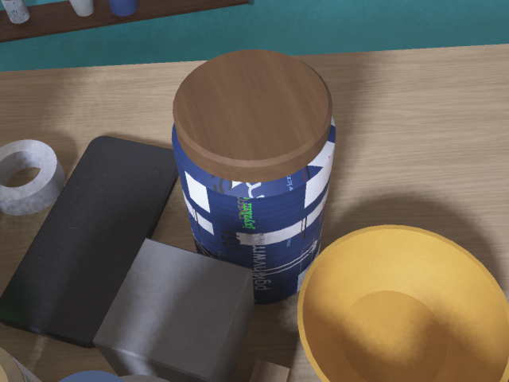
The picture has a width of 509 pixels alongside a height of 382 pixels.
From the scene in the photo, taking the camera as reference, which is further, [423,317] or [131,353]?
[423,317]

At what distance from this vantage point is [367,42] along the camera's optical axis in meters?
1.794

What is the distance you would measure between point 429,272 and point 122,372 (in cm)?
18.9

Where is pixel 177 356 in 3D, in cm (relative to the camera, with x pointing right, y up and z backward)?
(-3.7, -7.9, -26.5)

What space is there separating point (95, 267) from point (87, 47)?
1614mm

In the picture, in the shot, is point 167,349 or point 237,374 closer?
point 167,349

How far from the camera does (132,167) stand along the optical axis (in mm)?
399

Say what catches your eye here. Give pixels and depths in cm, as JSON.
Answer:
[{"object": "bowl", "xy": [402, 310], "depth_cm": 33.7}, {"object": "jar", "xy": [256, 164], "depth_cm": 23.0}]

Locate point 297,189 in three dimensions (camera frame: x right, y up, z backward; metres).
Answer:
(0.019, 0.001, -0.247)

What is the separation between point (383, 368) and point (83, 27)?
1.795 metres

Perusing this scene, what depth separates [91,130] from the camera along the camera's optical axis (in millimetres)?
432

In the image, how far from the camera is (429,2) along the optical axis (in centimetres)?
190.2

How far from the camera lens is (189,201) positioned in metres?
0.278

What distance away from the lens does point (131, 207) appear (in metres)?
0.380

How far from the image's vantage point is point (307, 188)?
0.252 meters

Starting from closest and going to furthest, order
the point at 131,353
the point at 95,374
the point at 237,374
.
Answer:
the point at 95,374 → the point at 131,353 → the point at 237,374

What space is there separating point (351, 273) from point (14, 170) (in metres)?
0.253

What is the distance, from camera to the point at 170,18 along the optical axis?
1.889 metres
